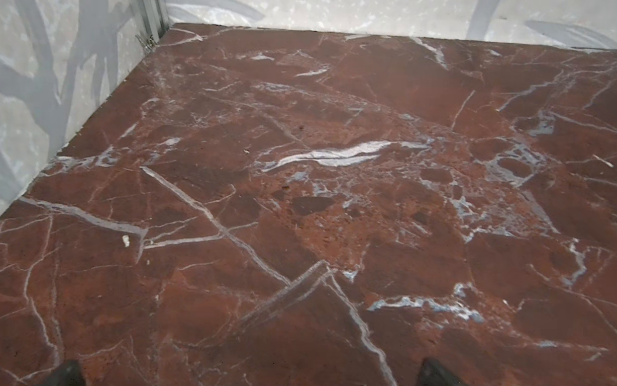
<question>Relative to the camera, is the spot at (552, 134) nearer than the spot at (417, 55)? Write 1 for yes and 0 for no.</question>
<answer>1</answer>
<question>From where this photo was taken, how far away is the spot at (394, 354)? Report lengths in inches.</question>
<answer>6.8 inches</answer>
<question>Judging from the image, how far is the spot at (456, 144) from the spot at (552, 134)? Report lengths in inches.</question>
<answer>2.8 inches</answer>
<question>Depth estimate for the spot at (542, 312), please. Report lengths in inches.</question>
<answer>7.6 inches</answer>
